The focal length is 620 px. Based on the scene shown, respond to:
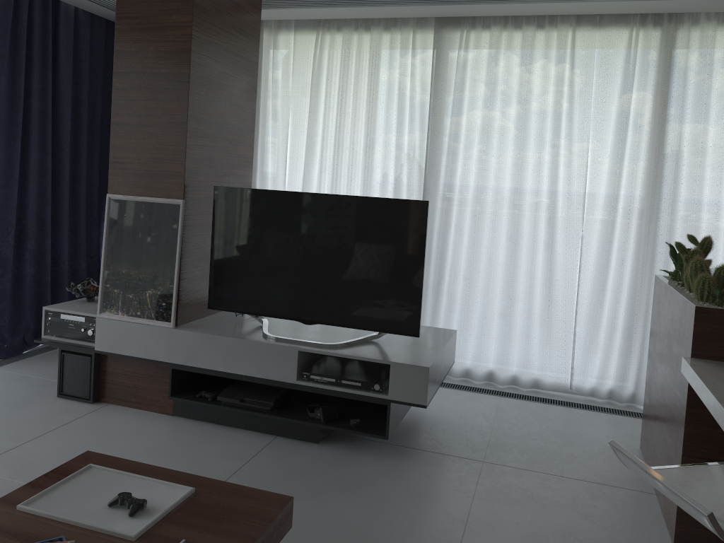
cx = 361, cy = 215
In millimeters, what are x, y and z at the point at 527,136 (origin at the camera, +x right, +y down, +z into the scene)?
(1134, -547, 4288)

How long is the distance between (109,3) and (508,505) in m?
4.18

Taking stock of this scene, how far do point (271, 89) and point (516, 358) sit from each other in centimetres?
273

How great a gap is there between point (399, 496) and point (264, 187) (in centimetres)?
278

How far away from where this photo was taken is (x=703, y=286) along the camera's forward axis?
2512 millimetres

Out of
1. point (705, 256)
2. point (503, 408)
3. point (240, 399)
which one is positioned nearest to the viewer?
point (705, 256)

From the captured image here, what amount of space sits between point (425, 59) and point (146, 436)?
9.98 feet

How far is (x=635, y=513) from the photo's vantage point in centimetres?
272

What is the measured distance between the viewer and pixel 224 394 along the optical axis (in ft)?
11.0

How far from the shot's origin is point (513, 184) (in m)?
4.31

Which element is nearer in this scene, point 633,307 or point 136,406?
point 136,406

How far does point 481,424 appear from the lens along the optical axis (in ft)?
11.9

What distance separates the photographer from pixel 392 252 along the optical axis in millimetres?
3225

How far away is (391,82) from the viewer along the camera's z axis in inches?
180

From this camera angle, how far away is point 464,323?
14.5ft

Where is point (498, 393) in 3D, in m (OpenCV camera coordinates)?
(0.93, 1.22, 4.27)

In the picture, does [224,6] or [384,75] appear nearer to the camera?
[224,6]

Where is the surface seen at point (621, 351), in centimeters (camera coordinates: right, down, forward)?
(173, 90, 417)

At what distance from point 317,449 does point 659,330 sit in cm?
183

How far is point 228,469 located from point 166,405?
77 centimetres

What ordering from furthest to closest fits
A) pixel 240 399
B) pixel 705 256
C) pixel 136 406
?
1. pixel 136 406
2. pixel 240 399
3. pixel 705 256

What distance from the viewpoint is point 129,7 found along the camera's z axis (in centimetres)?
348

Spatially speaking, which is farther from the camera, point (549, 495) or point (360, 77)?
point (360, 77)
